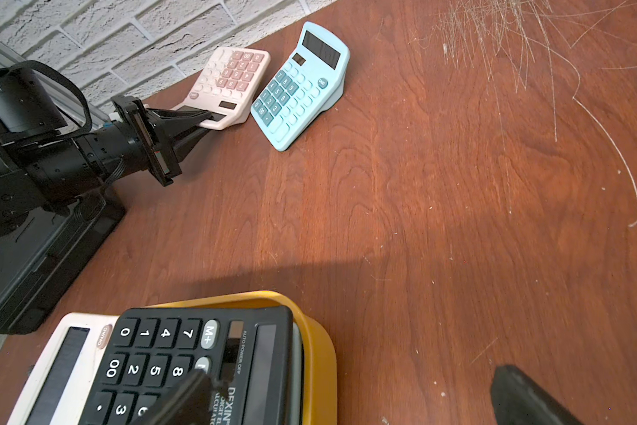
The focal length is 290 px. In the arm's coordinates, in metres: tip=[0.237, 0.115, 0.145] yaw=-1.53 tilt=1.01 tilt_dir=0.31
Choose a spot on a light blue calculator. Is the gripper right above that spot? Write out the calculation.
Light blue calculator: pixel (304, 89)
Going straight down, the gripper lands at: (431, 386)
Offset right in the image ≈ -0.126 m
Offset up in the image ≈ 0.321 m
Image right, in the arm's axes = (cos(yaw), sin(yaw)) = (cos(-1.53), sin(-1.53)) = (0.041, -0.999)
Image up, in the arm's axes = (-sin(yaw), cos(yaw)) = (0.999, 0.041)
Move = offset right × image right + offset up × image up = -0.126 × (0.041, -0.999) + 0.321 × (0.999, 0.041) = (0.316, 0.139) m
New position = tip + move = (0.237, 0.115) + (0.316, 0.139) = (0.553, 0.254) m
Distance to move = √(0.316² + 0.139²) = 0.345 m
Lined up (within 0.02 m)? 0.345 ≥ 0.02, so no
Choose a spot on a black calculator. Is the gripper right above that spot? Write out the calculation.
Black calculator: pixel (240, 345)
Going straight down, the gripper lands at: (431, 386)
Offset right in the image ≈ -0.104 m
Offset up in the image ≈ 0.021 m
Image right, in the arm's axes = (cos(yaw), sin(yaw)) = (cos(-1.53), sin(-1.53)) = (0.041, -0.999)
Image up, in the arm's axes = (-sin(yaw), cos(yaw)) = (0.999, 0.041)
Move = offset right × image right + offset up × image up = -0.104 × (0.041, -0.999) + 0.021 × (0.999, 0.041) = (0.017, 0.105) m
New position = tip + move = (0.237, 0.115) + (0.017, 0.105) = (0.254, 0.220) m
Distance to move = √(0.017² + 0.105²) = 0.106 m
Lined up (within 0.02 m)? 0.106 ≥ 0.02, so no
